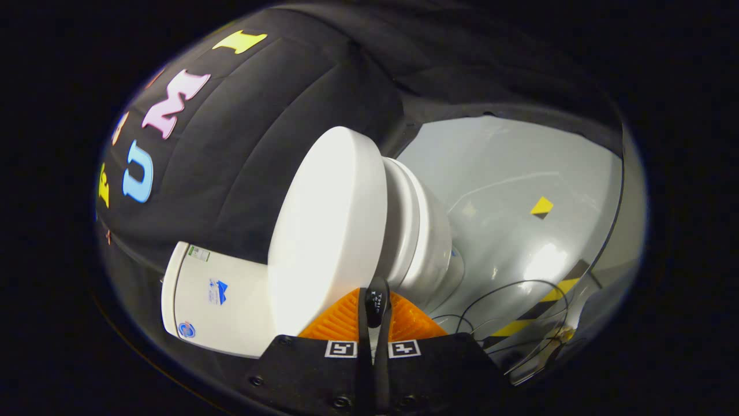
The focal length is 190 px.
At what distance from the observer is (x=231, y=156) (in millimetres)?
558

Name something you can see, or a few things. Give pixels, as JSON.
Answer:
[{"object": "toilet lid", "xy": [325, 231]}]

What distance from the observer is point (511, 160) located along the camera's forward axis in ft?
1.42

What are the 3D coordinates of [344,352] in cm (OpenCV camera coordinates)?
(-1.3, 6.7, 6.0)

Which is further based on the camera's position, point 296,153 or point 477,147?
point 296,153

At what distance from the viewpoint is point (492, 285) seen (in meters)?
0.38

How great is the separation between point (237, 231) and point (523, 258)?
108.6 centimetres

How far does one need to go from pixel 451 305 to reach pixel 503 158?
1.673 feet

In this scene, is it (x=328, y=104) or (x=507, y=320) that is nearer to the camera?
(x=507, y=320)

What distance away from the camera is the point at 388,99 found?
742mm

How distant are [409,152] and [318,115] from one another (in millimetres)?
416

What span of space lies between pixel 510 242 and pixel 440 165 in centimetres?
36.9

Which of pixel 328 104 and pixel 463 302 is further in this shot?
pixel 328 104

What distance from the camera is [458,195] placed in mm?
525

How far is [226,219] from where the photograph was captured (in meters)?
0.67

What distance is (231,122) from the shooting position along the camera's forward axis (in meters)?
0.48

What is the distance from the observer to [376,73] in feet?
2.07

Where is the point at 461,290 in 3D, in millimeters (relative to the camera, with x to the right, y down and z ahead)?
(227, 226, 422)
